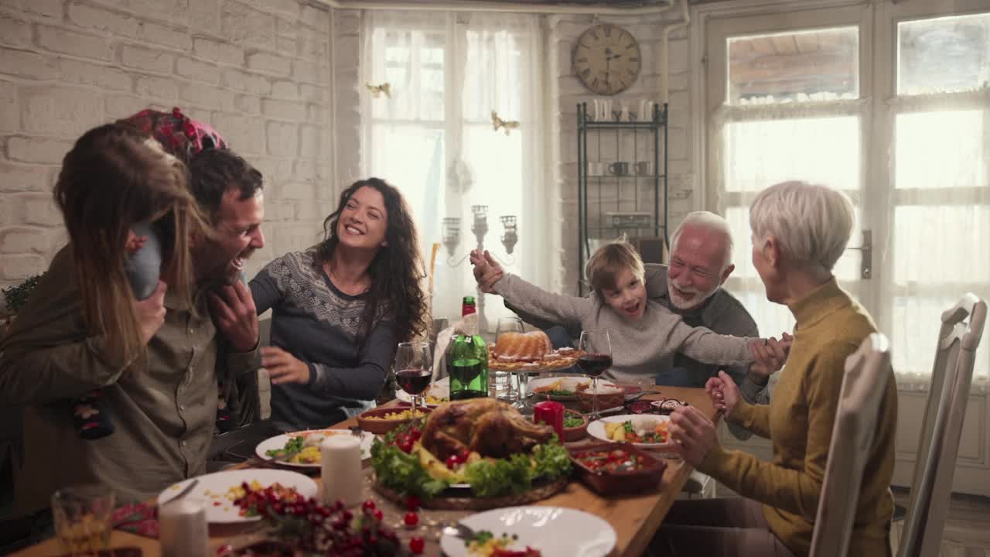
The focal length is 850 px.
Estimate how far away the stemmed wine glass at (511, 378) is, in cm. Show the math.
Edges: (507, 318), (506, 400)
True span ~ 23.1 cm
Span in pixels = sqrt((507 - 506)**2 + (400 - 318)**2) = 82 px
Depth = focal length * true span / span in pixels = 850 * 23.1 / 82 = 239.5 cm
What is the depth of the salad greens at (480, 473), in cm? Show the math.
Edges: (371, 462), (571, 462)
True span ~ 34.0 cm
Span in pixels = 571 - 371 = 200 px
Depth = focal length * true span / span in pixels = 850 * 34.0 / 200 = 144.5 cm
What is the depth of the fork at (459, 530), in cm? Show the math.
Edges: (444, 527), (477, 538)
True span ~ 5.2 cm
Span in pixels = sqrt((477 - 444)**2 + (538 - 527)**2) = 35 px
Depth = focal length * true span / span in pixels = 850 * 5.2 / 35 = 126.3 cm
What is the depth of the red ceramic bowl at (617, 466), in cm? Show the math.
Edges: (573, 466), (666, 466)
True span ~ 16.8 cm
Span in pixels = 666 - 573 = 93 px
Depth = focal length * true span / span in pixels = 850 * 16.8 / 93 = 153.5 cm
